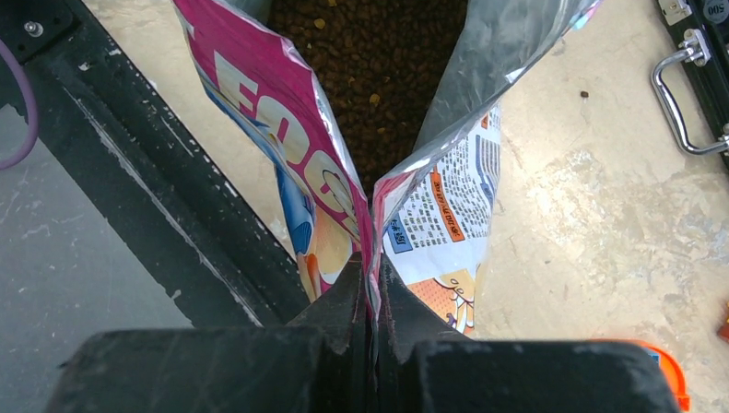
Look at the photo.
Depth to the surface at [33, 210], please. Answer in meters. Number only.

0.380

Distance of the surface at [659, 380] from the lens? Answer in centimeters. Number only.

3.1

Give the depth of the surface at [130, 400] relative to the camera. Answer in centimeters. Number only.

3.0

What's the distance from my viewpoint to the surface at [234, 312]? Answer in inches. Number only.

15.1

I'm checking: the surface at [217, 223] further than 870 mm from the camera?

nope

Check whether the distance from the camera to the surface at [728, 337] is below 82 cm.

yep

